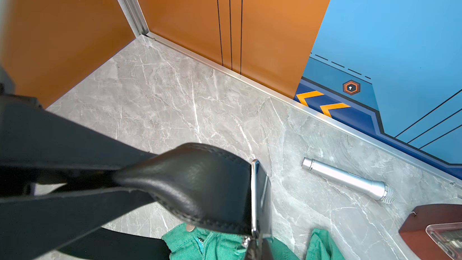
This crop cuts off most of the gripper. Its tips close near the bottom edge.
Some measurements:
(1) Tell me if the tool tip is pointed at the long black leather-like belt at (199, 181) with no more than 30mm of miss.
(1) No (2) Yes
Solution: 1
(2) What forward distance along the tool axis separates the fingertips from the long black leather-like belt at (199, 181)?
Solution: 0.3in.
